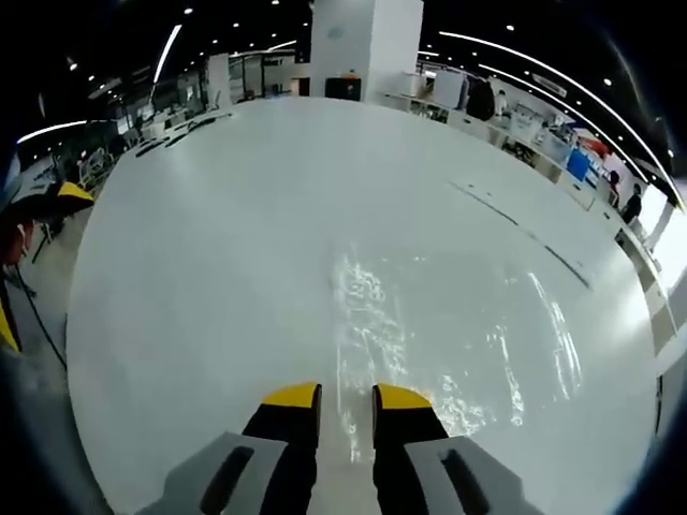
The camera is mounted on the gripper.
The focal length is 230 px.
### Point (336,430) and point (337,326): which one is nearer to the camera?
point (336,430)

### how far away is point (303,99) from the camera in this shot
roughly 39.3 in

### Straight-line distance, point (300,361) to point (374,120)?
roughly 29.3 in

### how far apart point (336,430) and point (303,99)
roughly 57.0 in

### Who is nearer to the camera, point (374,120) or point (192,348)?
point (192,348)

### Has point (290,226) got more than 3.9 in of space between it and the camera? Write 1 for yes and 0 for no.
1

